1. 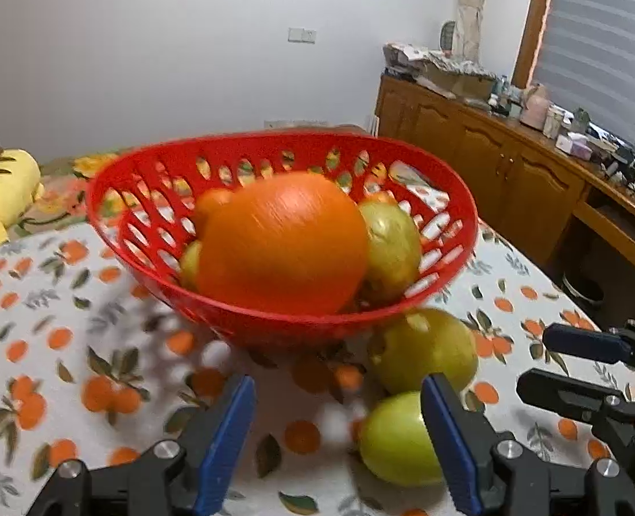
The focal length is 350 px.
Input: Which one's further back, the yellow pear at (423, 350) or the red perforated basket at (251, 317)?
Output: The yellow pear
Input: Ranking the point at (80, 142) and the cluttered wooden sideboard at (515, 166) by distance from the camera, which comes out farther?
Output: The point at (80, 142)
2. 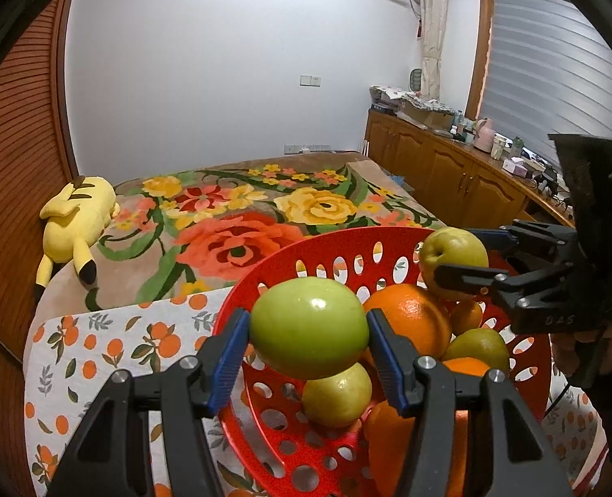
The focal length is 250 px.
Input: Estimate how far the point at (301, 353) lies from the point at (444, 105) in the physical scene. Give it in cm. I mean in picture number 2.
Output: 205.9 cm
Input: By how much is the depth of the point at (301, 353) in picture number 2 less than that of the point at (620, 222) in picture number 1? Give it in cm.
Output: 86.5 cm
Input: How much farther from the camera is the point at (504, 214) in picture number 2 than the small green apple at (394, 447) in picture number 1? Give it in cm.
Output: 90.3 cm
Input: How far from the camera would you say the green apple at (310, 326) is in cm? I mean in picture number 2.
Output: 9.4 cm
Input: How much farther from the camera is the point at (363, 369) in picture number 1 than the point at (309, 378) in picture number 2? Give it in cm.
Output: 12.3 cm
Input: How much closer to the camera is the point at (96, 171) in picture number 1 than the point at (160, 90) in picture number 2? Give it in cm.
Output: 26.7 cm
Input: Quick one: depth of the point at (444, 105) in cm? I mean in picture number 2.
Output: 145.9 cm
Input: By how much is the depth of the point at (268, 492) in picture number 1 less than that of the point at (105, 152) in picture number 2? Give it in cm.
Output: 121.7 cm
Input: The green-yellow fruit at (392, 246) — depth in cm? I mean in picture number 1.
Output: 20.4 cm
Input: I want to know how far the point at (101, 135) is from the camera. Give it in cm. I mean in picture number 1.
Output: 170.7 cm
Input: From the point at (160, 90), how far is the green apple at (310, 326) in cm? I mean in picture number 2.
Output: 196.8 cm
